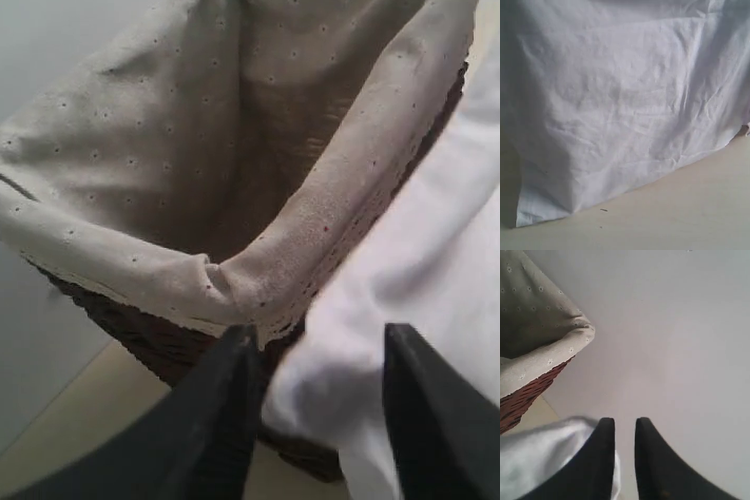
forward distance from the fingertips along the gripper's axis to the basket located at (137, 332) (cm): 22.2
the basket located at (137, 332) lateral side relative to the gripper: left
